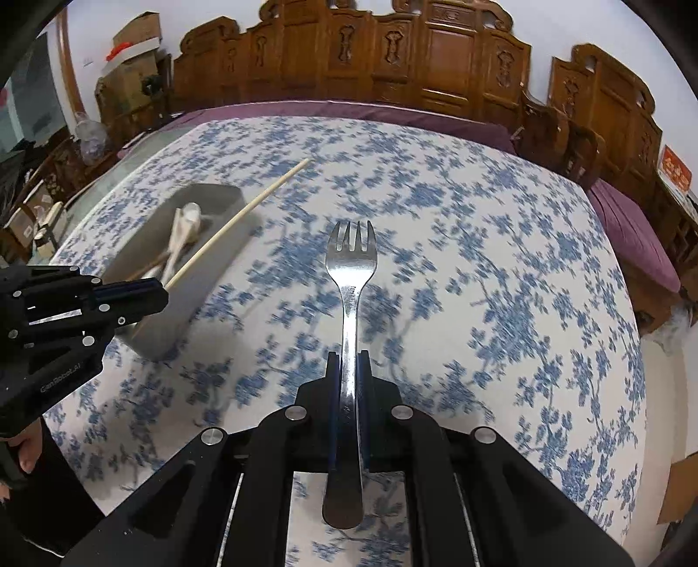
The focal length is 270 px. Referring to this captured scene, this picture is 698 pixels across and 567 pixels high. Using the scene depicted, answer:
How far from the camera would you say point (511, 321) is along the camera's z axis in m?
0.228

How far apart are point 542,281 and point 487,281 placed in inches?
3.15

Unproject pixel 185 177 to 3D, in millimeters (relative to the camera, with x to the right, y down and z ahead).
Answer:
(-312, -225, 414)

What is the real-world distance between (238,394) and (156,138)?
981 millimetres

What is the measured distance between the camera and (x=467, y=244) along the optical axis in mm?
287

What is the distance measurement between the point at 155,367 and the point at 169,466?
213mm

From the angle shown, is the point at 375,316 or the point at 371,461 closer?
the point at 371,461

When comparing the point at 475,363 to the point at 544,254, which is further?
the point at 544,254

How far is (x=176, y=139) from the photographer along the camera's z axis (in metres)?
0.576

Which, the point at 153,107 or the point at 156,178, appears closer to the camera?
the point at 156,178

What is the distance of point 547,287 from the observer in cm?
25.0

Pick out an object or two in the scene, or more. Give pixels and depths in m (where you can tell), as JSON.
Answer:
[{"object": "tray", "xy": [210, 196], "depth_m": 0.297}, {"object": "held chopstick", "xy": [235, 220]}, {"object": "metal fork", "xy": [350, 279], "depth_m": 0.141}]

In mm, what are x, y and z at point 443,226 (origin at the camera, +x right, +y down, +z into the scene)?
(116, -82, 305)

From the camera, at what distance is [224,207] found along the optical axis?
30.7 centimetres

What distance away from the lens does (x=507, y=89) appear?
71.5cm

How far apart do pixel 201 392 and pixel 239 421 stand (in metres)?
0.046

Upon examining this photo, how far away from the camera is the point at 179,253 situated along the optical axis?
0.836 ft

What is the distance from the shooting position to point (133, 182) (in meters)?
0.450
